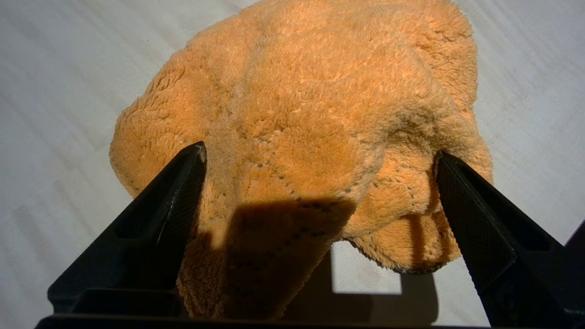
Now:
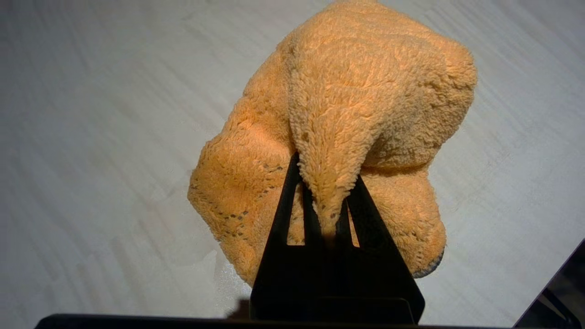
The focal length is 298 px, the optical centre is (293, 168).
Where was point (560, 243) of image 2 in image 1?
[578, 200]
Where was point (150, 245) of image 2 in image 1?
[74, 216]
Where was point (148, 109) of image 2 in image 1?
[61, 30]
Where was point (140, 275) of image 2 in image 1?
[61, 256]
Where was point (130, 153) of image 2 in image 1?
[38, 91]
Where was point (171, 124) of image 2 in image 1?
[97, 51]
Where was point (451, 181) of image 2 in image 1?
hidden
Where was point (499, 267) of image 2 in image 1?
hidden
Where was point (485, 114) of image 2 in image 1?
[501, 47]
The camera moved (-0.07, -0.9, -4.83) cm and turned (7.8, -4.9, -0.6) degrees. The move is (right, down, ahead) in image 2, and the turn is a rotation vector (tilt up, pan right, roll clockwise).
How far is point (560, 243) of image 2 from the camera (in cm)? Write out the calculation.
In image 1: (578, 200)
Lens distortion: small
With the camera's turn undone = (578, 200) rotated by (-7.8, 4.9, 0.6) degrees = (640, 251)
Parallax in x = 640 − 560 = 80 px
Pixels from centre = 640 − 293 = 347 px
Depth = (focal length × move right − pixels from centre × move ahead) ÷ parallax = (298 × (-0.07) − 347 × (-4.83)) ÷ 80 = (-20.86 − (-1676.01)) ÷ 80 = 1655.15 ÷ 80 = 20.7 cm
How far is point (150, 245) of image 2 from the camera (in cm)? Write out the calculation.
In image 1: (74, 216)
Lens distortion: small
With the camera's turn undone = (74, 216) rotated by (-7.8, 4.9, 0.6) degrees = (105, 253)
Parallax in x = 105 − 150 = -45 px
Pixels from centre = 105 − 293 = -188 px
Depth = (focal length × move right − pixels from centre × move ahead) ÷ parallax = (298 × (-0.07) − (-188) × (-4.83)) ÷ (-45) = (-20.86 − 908.04) ÷ (-45) = -928.9 ÷ (-45) = 20.6 cm
